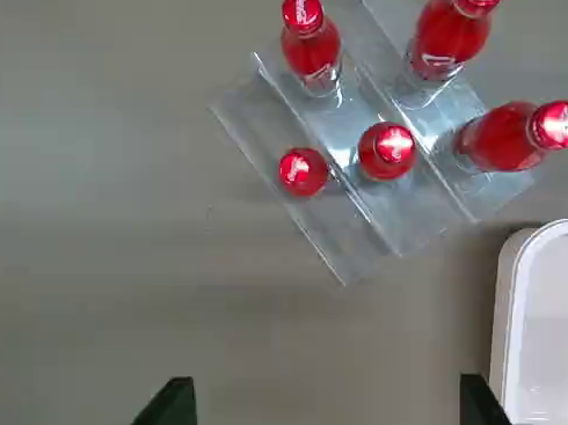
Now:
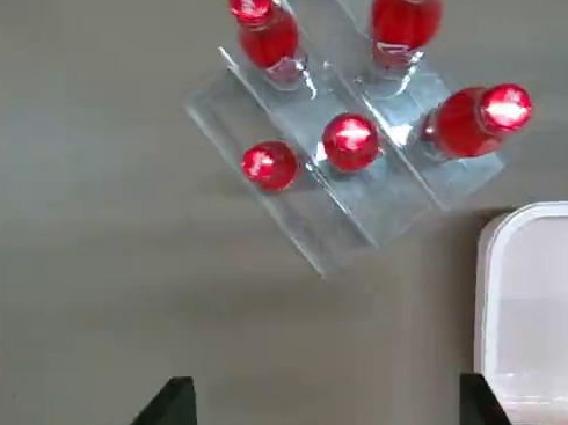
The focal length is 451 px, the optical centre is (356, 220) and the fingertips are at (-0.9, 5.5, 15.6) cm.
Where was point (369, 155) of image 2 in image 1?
[406, 165]
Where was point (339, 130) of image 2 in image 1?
[382, 139]
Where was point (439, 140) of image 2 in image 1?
[476, 153]
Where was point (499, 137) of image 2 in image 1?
[542, 153]
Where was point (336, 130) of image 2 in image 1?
[379, 139]
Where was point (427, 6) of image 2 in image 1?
[480, 20]
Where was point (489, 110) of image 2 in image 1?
[544, 126]
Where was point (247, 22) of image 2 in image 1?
[297, 29]
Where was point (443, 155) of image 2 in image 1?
[478, 168]
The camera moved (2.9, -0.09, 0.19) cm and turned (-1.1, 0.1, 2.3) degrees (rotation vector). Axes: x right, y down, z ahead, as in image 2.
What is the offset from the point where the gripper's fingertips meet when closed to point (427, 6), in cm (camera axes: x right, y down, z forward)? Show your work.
Match in image 1: (480, 20)
Lens distortion: small
With the camera's turn undone = (480, 20) rotated by (1.1, -0.1, -2.3) degrees = (472, 5)
Disparity in x = 472 - 427 = 45 px
Pixels from centre = 472 - 356 = 116 px
Depth = (focal length * move right - pixels from centre * move ahead) / disparity = (451 * 2.9 - 116 * 0.19) / 45 = (1307.9 - 22.04) / 45 = 1285.86 / 45 = 28.6 cm
Right of the camera: about 4.6 cm
Down from the camera: about -13.8 cm
From the fingertips = (right, down, depth) - fingertips = (4.6, -13.8, 28.6) - (-0.9, 5.5, 15.6) = (5.5, -19.3, 13.0) cm
Between the fingers? no
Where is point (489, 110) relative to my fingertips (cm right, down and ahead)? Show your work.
Match in image 1: (544, 126)
Lens distortion: small
With the camera's turn undone = (544, 126) rotated by (1.1, -0.1, -2.3) degrees = (540, 110)
Disparity in x = 540 - 489 = 51 px
Pixels from centre = 540 - 356 = 184 px
Depth = (focal length * move right - pixels from centre * move ahead) / disparity = (451 * 2.9 - 184 * 0.19) / 51 = (1307.9 - 34.96) / 51 = 1272.94 / 51 = 25.0 cm
Right of the camera = (x - centre x) * depth / focal length = (489 - 356) * 25.0 / 451 = 7.4 cm
Down from the camera = (y - centre y) * depth / focal length = (110 - 220) * 25.0 / 451 = -6.1 cm
From the fingertips = (right, down, depth) - fingertips = (7.4, -6.1, 25.0) - (-0.9, 5.5, 15.6) = (8.3, -11.6, 9.4) cm
Between the fingers? no
